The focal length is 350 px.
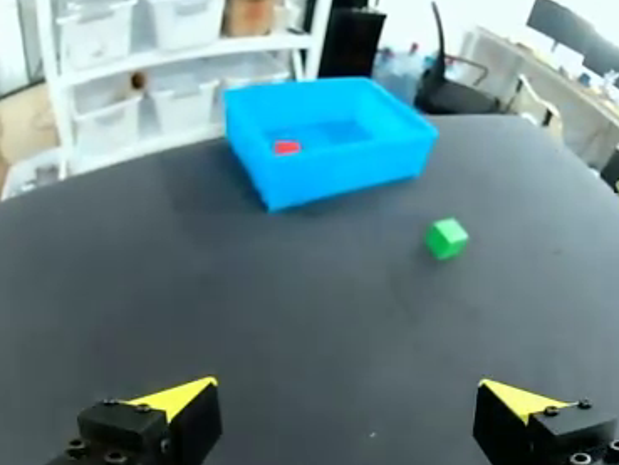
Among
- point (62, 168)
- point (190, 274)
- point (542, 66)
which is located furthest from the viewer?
point (542, 66)

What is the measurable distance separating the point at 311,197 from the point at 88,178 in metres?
0.285

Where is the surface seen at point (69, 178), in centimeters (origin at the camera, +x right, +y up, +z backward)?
(-31.2, 7.3, -37.9)

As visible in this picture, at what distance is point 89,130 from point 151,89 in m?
0.310

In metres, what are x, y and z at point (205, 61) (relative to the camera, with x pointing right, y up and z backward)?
(-0.497, 0.794, -1.463)

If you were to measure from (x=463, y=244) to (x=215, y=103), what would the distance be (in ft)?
4.556

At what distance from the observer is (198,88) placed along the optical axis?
1355 mm

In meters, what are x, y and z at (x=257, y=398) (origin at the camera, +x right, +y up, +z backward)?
(-0.041, -0.122, -0.241)

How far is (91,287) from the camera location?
0.281m

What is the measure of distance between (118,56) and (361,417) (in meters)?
1.375

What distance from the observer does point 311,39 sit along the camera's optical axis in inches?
54.87

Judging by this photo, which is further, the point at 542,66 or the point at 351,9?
the point at 542,66

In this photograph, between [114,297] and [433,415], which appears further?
[114,297]

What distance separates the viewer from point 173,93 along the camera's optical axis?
4.295 feet

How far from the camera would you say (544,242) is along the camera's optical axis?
41.5 cm

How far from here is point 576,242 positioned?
1.408 ft

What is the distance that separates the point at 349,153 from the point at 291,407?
25.7 centimetres

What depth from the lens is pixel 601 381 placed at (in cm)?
26.5

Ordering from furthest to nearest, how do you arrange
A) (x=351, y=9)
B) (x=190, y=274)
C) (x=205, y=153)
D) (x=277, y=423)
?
1. (x=351, y=9)
2. (x=205, y=153)
3. (x=190, y=274)
4. (x=277, y=423)

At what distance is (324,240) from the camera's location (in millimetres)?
361

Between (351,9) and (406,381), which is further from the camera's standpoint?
(351,9)

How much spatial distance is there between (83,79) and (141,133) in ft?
1.298

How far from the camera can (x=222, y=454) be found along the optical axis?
0.208m
